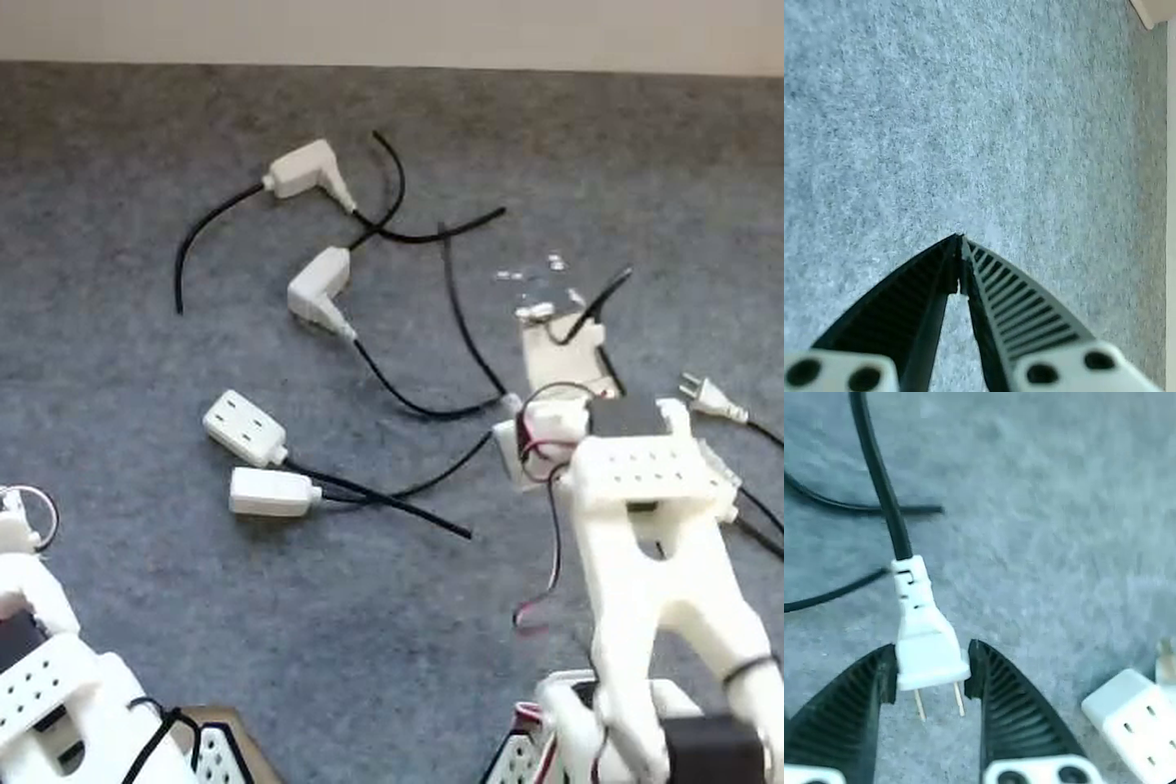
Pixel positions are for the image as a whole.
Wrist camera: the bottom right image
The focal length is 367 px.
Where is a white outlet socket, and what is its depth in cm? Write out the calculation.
Location: (1142, 722)
Edges: (1114, 750), (1173, 705)
Apparent span = √((1173 - 1114)² + (750 - 705)²) = 74 px
Physical span ≈ 3.2 cm
Distance from the camera = focal length · physical span / apparent span = 367 · 3.2 / 74 = 15.9 cm
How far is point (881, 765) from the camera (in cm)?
16.8
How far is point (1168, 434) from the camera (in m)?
0.170
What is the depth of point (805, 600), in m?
0.158
